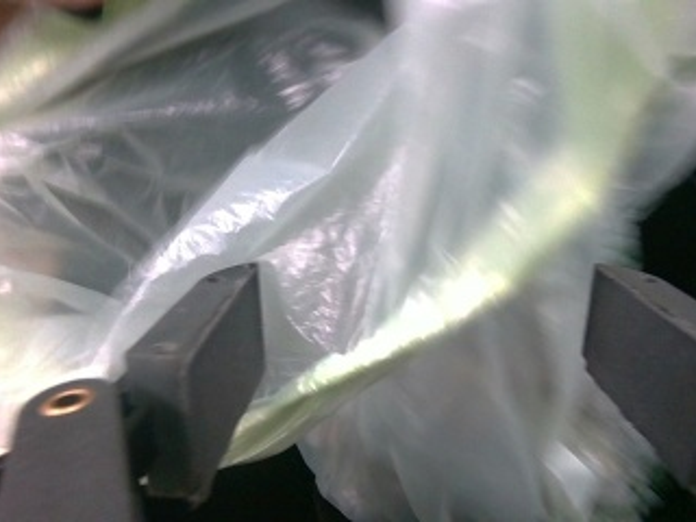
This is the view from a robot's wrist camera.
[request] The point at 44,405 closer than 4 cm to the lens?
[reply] no
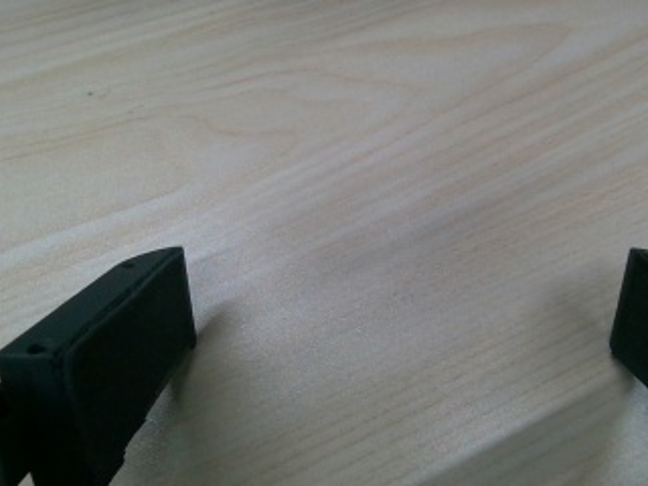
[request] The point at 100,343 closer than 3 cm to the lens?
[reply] no
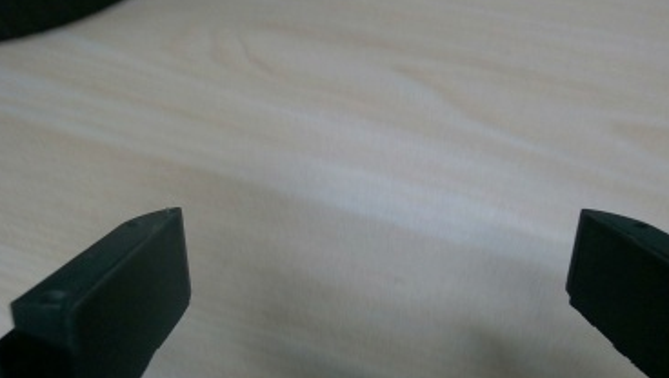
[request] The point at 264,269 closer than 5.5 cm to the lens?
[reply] no
